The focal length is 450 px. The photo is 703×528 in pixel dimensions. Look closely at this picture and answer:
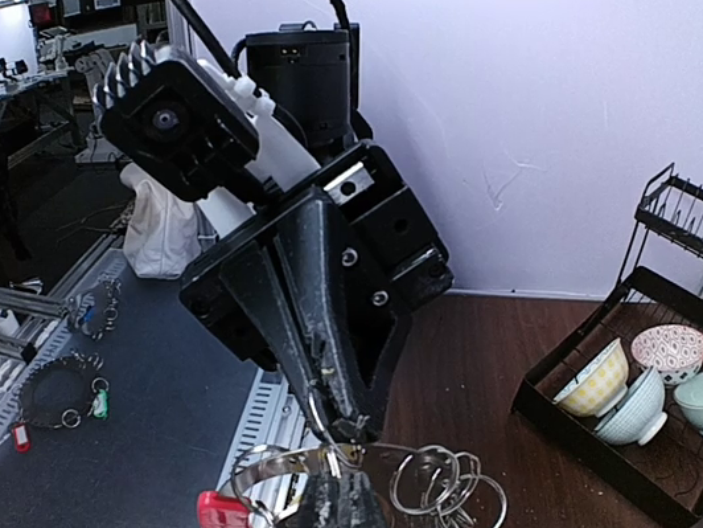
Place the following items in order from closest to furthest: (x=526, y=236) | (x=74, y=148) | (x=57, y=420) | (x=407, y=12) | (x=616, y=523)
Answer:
(x=616, y=523) < (x=57, y=420) < (x=407, y=12) < (x=526, y=236) < (x=74, y=148)

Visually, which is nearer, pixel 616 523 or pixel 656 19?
pixel 616 523

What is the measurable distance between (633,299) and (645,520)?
43.0cm

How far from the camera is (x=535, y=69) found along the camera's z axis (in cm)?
59.3

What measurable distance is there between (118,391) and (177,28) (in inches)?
20.97

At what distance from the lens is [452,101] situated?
0.64 m

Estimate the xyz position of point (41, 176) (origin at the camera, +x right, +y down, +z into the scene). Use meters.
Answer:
(-2.544, -0.702, 3.036)

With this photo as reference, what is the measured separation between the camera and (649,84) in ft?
1.86

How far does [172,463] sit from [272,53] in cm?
46.6

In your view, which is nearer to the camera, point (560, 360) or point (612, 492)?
point (612, 492)

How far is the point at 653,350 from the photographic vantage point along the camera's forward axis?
1.725ft

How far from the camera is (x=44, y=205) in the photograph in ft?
8.61

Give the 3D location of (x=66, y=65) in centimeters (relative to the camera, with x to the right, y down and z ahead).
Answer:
(-248.8, -172.8, 311.6)

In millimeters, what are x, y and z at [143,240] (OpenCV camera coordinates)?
(-358, -39, 716)

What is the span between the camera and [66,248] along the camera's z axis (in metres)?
2.17

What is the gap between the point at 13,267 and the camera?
197.3 cm

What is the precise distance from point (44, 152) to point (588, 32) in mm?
4334

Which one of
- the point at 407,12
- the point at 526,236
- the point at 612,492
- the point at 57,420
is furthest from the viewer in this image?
the point at 526,236

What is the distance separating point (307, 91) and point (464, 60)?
0.48 metres

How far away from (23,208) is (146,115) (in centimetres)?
336.8

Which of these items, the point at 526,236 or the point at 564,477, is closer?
the point at 564,477

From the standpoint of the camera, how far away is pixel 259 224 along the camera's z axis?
0.539ft

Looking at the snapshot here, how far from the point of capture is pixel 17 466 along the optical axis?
1.399ft
